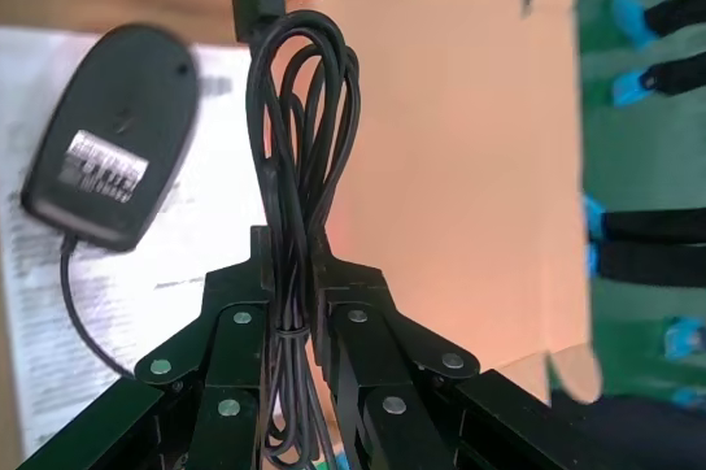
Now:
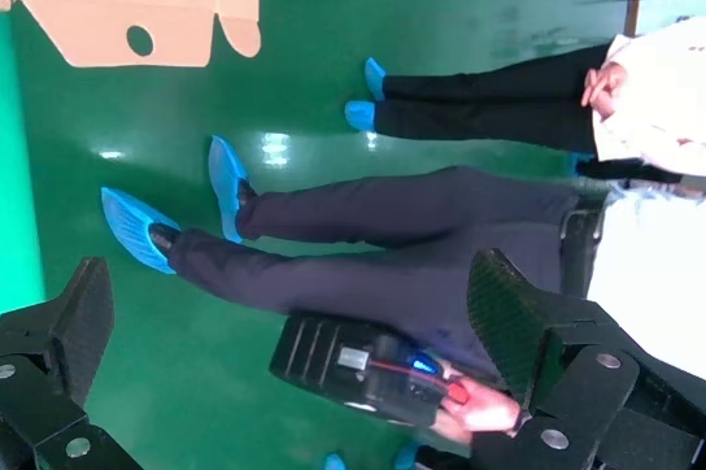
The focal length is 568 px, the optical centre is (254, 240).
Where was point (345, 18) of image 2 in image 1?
hidden
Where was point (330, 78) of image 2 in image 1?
hidden
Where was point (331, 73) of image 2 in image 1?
hidden
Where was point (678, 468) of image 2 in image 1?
on the gripper
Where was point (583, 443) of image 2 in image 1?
on the gripper
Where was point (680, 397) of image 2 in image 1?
on the gripper
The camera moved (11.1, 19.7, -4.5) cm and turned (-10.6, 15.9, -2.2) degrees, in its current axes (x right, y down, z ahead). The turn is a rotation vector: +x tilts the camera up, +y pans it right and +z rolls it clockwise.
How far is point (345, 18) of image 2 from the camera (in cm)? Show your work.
In image 1: hidden, so can't triangulate
Estimated depth ≈ 154.3 cm
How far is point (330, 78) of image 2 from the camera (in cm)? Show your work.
In image 1: hidden, so can't triangulate
Estimated depth ≈ 151.3 cm
